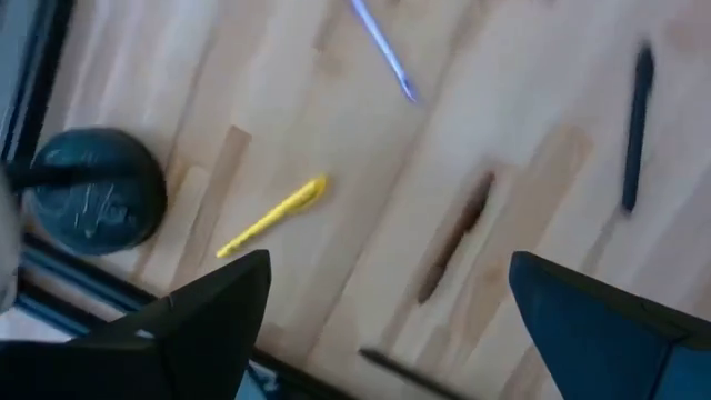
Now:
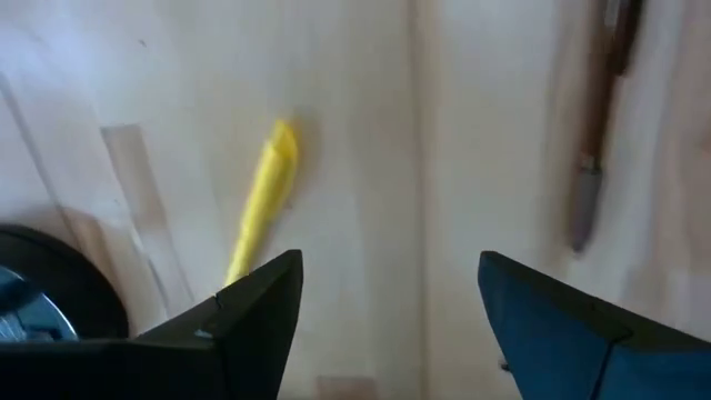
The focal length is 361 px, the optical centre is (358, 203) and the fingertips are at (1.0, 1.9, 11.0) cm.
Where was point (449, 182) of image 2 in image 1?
[381, 242]
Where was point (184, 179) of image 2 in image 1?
[257, 172]
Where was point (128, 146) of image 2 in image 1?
[237, 141]
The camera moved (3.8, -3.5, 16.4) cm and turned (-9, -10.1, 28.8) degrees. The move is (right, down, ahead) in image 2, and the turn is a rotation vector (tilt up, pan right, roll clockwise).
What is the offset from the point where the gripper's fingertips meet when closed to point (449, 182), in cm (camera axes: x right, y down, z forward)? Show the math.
Match in image 1: (381, 242)
Lens distortion: small
With the camera's turn undone = (381, 242) rotated by (9, 10.1, -28.8) degrees = (446, 155)
Shift in y = 155 - 182 = -27 px
Pixels from centre = 155 - 203 = -48 px
Depth = (focal length * move down - pixels from centre * move ahead) / shift = (361 * (-3.5) - (-48) * 16.4) / (-27) = (-1263.5 - (-787.2)) / (-27) = -476.3 / (-27) = 17.6 cm
Right of the camera = (x - centre x) * depth / focal length = (449 - 358) * 17.6 / 361 = 4.4 cm
Down from the camera = (y - centre y) * depth / focal length = (182 - 203) * 17.6 / 361 = -1.0 cm
From the fingertips = (right, down, depth) - fingertips = (4.4, -1.0, 17.6) - (1.0, 1.9, 11.0) = (3.4, -2.9, 6.6) cm
Is that point where the fingertips would close? no
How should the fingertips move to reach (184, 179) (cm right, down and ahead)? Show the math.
Match in image 1: (257, 172)
Lens distortion: small
With the camera's turn undone = (257, 172) rotated by (9, 10.1, -28.8) degrees = (303, 155)
Shift in x = 303 - 184 = 119 px
Pixels from centre = 303 - 358 = -55 px
Depth = (focal length * move right - pixels from centre * move ahead) / shift = (361 * 3.8 - (-55) * 16.4) / 119 = (1371.8 - (-902)) / 119 = 2273.8 / 119 = 19.1 cm
Right of the camera = (x - centre x) * depth / focal length = (184 - 358) * 19.1 / 361 = -9.2 cm
Down from the camera = (y - centre y) * depth / focal length = (179 - 203) * 19.1 / 361 = -1.3 cm
From the fingertips = (right, down, depth) - fingertips = (-9.2, -1.3, 19.1) - (1.0, 1.9, 11.0) = (-10.2, -3.2, 8.1) cm
Is that point where the fingertips would close? no
